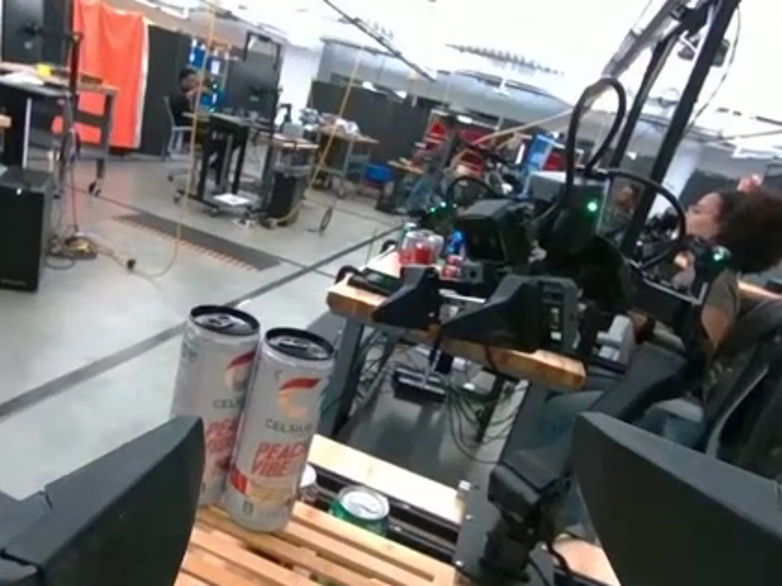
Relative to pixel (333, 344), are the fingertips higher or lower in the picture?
lower
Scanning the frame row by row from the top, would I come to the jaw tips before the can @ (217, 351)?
no
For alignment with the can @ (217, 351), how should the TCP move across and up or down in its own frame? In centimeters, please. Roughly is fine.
10 cm to the left; 10 cm down
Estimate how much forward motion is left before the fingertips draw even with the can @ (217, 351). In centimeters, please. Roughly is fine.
31 cm
